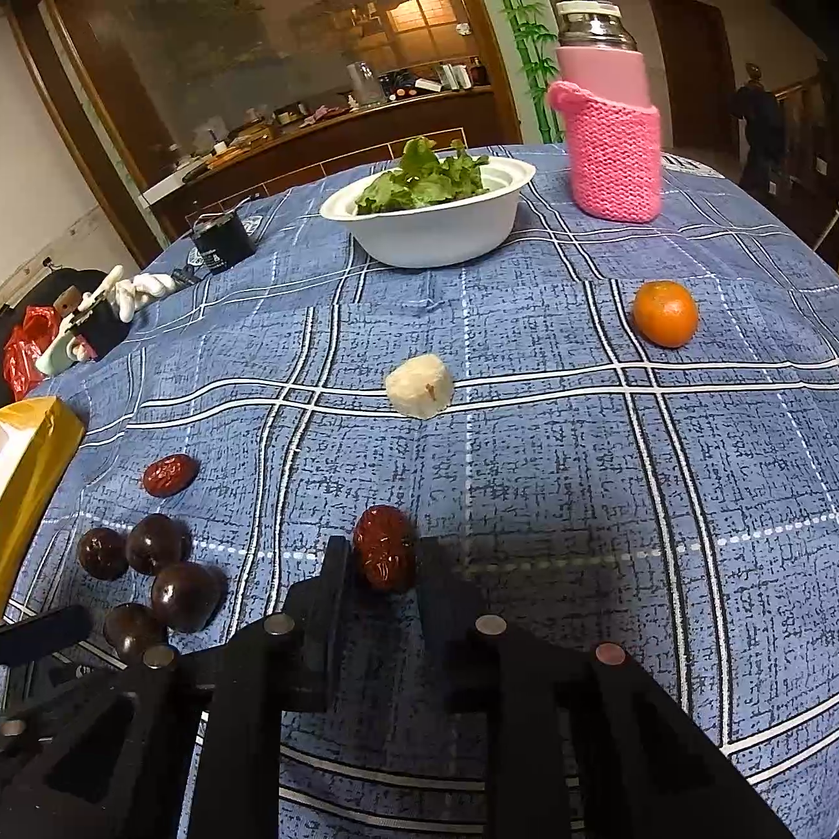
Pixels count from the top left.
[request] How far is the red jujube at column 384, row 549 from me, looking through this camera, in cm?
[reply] 12
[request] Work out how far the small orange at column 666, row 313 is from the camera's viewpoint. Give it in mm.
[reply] 135
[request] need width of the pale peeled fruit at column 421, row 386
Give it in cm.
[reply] 3
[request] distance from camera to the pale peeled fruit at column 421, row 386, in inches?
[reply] 6
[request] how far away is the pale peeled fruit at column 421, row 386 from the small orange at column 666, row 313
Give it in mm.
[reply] 119
